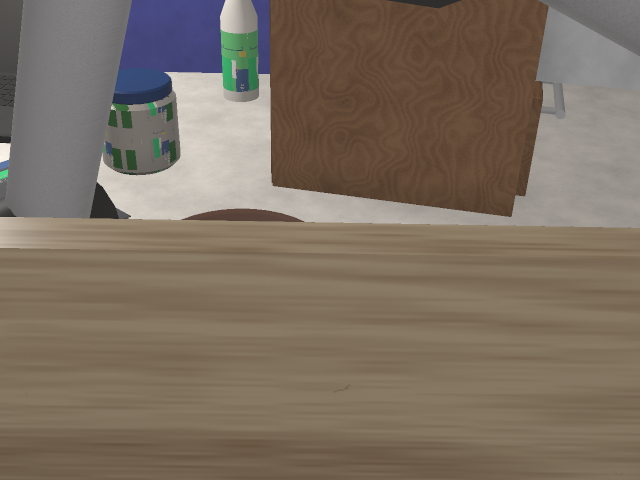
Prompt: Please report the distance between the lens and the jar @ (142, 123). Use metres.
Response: 0.820 m

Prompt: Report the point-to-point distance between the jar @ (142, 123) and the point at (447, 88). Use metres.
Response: 0.329 m

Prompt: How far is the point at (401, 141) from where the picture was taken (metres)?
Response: 0.778 m

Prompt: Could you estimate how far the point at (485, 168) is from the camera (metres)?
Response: 0.771 m

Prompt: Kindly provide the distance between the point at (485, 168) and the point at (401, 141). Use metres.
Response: 0.090 m

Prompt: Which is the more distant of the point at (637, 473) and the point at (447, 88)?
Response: the point at (447, 88)

